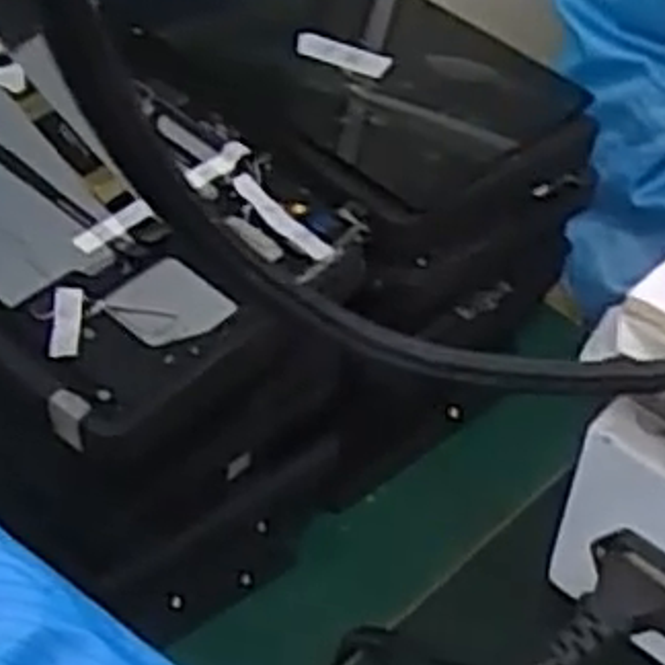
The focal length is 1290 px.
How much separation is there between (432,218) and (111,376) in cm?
19.5

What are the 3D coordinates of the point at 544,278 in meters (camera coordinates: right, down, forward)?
(0.121, -0.031, 0.741)

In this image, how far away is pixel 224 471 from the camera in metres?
0.615

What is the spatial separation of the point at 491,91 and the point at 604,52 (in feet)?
0.892

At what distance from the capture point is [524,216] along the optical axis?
2.249 ft

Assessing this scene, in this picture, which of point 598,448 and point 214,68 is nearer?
point 598,448

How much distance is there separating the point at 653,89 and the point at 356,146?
33.4cm

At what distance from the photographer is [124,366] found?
19.81 inches

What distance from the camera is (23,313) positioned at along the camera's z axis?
51.6cm

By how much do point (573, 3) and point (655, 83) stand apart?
0.102 m

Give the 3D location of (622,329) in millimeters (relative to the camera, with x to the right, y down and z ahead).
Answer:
(81, -1, 360)

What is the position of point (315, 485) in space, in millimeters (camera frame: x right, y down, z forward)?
(-9, 81, 684)

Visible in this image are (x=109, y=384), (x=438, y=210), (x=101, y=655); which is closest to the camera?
(x=101, y=655)

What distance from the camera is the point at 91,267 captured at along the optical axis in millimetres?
541

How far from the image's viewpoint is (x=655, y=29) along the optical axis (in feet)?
2.955

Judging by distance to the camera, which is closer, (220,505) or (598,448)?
(598,448)

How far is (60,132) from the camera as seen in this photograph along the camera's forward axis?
1.963ft

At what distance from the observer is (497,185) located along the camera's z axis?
64.5cm

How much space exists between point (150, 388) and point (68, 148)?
5.98 inches

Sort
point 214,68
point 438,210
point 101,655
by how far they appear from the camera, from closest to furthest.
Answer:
point 101,655
point 438,210
point 214,68

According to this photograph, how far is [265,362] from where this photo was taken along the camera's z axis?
0.564 meters

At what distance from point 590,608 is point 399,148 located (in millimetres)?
306

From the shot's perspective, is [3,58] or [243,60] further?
[243,60]
